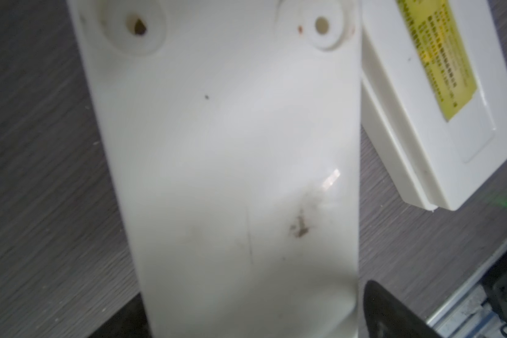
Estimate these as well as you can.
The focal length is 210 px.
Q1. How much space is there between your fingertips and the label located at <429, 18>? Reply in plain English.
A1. Distance from the claw tips to the label located at <429, 18> is estimated at 15.0 centimetres.

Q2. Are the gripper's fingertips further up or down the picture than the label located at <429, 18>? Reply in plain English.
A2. The gripper's fingertips are further down in the picture.

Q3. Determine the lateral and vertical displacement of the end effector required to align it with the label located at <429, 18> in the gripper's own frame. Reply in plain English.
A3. Aligning the claw with the label located at <429, 18> in the gripper's frame takes 8.4 centimetres to the right and 10.8 centimetres up.

